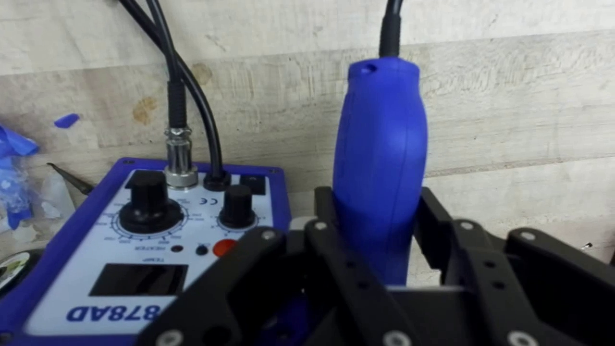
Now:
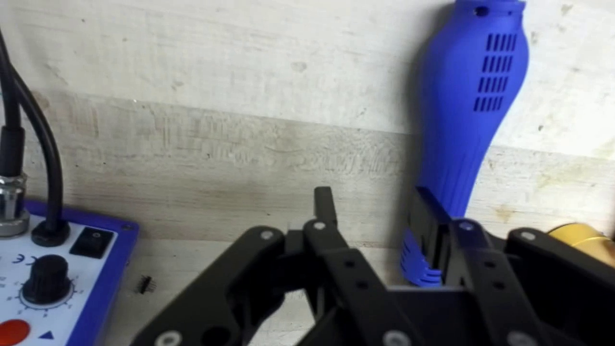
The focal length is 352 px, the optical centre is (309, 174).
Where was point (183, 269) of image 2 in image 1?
hidden
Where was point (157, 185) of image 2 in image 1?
[306, 136]
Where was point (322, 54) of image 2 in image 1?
out of view
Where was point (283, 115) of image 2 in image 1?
[416, 40]
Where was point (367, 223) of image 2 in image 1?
[507, 141]
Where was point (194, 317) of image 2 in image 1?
on the gripper
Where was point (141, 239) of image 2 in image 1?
[296, 193]
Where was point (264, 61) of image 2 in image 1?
out of view
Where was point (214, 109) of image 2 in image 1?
[351, 47]
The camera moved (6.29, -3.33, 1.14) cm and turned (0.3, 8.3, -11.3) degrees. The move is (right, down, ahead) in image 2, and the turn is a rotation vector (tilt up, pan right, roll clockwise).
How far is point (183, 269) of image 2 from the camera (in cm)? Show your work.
Same point in image 1: hidden, so can't triangulate
Depth by eye ≈ 24.9 cm
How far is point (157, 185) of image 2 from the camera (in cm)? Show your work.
Same point in image 1: (306, 136)
Lens distortion: small
Without the rotation = (306, 136) rotated by (-0.3, -8.3, 11.3) degrees = (262, 133)
Shift in x = 262 − 157 = 105 px
Pixels from centre = 262 − 309 = -47 px
Depth = (focal length × move right − pixels from centre × move ahead) / shift = (352 × 6.29 − (-47) × 1.14) / 105 = (2214.08 − (-53.58)) / 105 = 2267.66 / 105 = 21.6 cm
